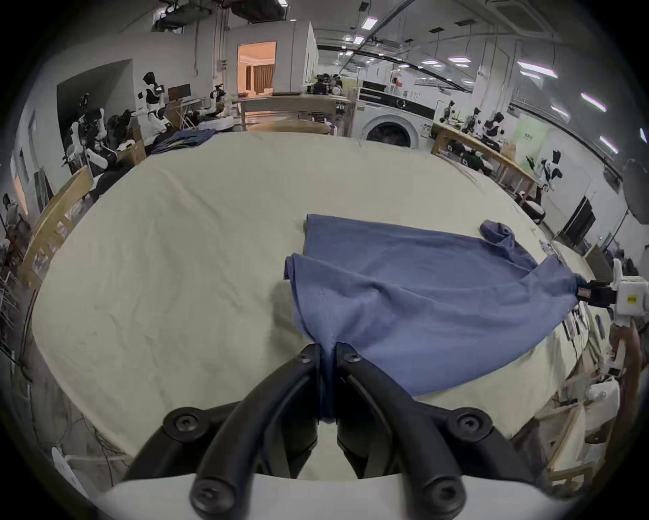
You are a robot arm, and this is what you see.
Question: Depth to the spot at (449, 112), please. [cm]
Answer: roughly 389.2 centimetres

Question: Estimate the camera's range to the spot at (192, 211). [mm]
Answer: roughly 313 millimetres

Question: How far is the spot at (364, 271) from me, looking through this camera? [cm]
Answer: roughly 22.1 centimetres

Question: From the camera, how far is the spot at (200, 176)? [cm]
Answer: roughly 40.5 centimetres

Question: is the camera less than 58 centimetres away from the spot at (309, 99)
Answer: no

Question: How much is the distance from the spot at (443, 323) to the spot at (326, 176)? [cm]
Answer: roughly 40.9 centimetres

